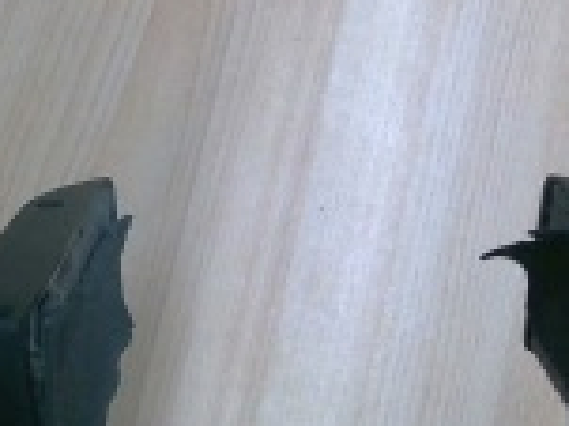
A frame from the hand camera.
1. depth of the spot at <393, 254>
About 207 mm
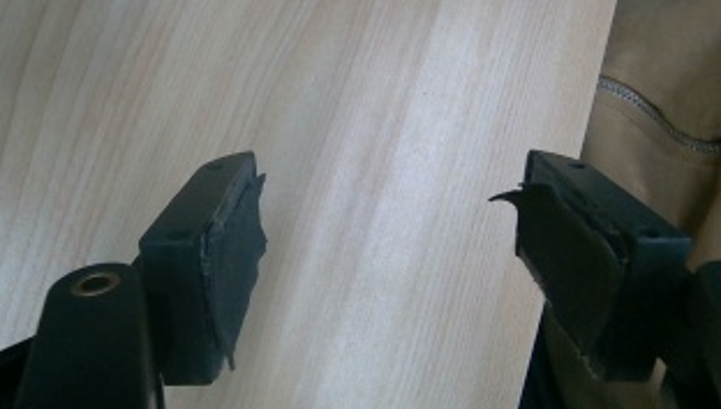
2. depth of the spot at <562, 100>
About 224 mm
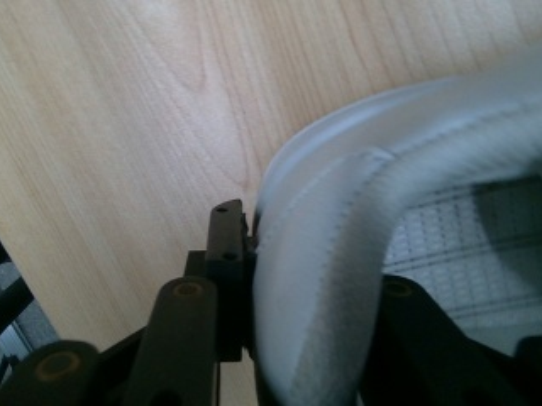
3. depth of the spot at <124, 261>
About 156 mm
